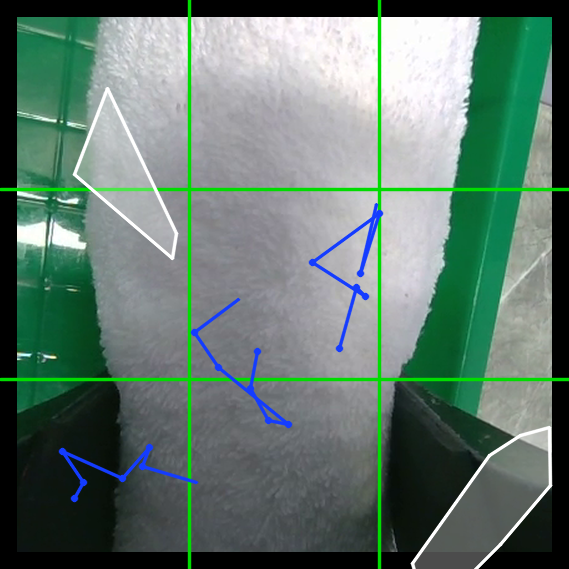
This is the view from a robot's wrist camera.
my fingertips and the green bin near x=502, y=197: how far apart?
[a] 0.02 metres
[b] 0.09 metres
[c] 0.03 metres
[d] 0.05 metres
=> b
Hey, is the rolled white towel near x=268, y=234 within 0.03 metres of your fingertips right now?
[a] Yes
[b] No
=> b
